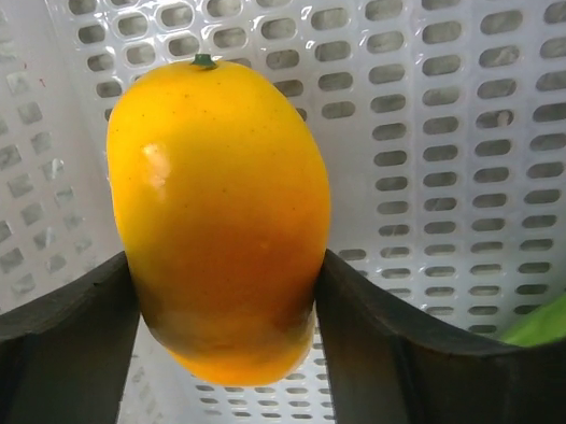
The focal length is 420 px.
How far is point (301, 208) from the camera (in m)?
0.11
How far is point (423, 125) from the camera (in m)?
0.14
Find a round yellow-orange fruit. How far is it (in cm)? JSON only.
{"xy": [218, 178], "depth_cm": 10.4}
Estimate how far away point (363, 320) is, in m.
0.09
